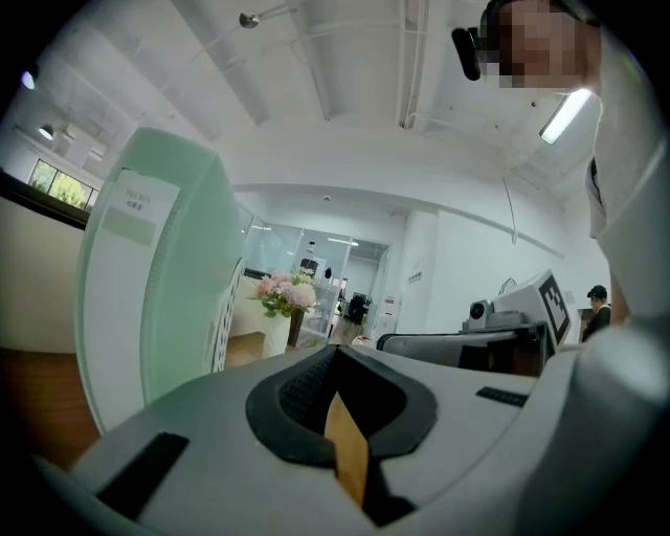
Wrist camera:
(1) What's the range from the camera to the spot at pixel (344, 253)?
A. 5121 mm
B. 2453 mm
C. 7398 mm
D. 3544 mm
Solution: D
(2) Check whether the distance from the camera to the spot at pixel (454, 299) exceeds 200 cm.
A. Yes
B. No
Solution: B
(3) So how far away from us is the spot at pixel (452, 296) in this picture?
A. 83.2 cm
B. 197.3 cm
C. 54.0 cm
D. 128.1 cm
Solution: D
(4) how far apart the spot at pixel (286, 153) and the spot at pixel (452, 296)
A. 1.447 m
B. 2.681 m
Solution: B
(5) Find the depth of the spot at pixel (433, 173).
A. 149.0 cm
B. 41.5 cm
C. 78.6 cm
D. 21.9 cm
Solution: A
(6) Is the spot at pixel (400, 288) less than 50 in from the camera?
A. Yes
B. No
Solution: B
